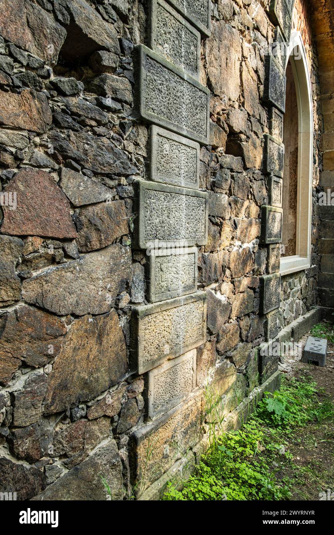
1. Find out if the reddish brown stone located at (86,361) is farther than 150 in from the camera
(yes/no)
no
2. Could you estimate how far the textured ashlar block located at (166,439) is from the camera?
217.6 cm
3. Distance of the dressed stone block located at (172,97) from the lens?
207.9 cm
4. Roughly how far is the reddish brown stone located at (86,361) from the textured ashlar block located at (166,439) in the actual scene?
71.3 cm
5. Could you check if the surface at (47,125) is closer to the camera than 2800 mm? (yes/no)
yes
